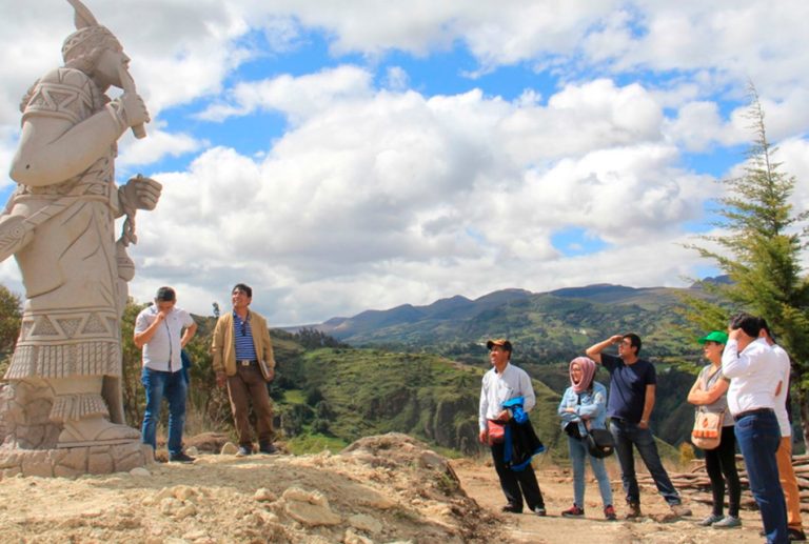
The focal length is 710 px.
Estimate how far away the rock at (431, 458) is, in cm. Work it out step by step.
Endpoints: (418, 458), (447, 461)
Real size: about 30.3 cm
Size in pixels = sqrt((447 - 418)^2 + (461 - 458)^2) = 29 px
Depth = focal length * real size / size in pixels = 710 * 30.3 / 29 = 741.8 cm
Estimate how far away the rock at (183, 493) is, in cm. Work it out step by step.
Endpoints: (172, 492), (197, 494)
Real size: about 17.4 cm
Size in pixels = sqrt((197 - 172)^2 + (494 - 492)^2) = 25 px
Depth = focal length * real size / size in pixels = 710 * 17.4 / 25 = 494.2 cm
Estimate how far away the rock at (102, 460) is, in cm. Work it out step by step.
Endpoints: (86, 460), (114, 460)
Real size: about 22.2 cm
Size in pixels = 114 - 86 = 28 px
Depth = focal length * real size / size in pixels = 710 * 22.2 / 28 = 562.9 cm
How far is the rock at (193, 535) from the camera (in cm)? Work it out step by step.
Endpoints: (182, 538), (208, 534)
Real size: about 16.4 cm
Size in pixels = sqrt((208 - 182)^2 + (538 - 534)^2) = 26 px
Depth = focal length * real size / size in pixels = 710 * 16.4 / 26 = 447.8 cm
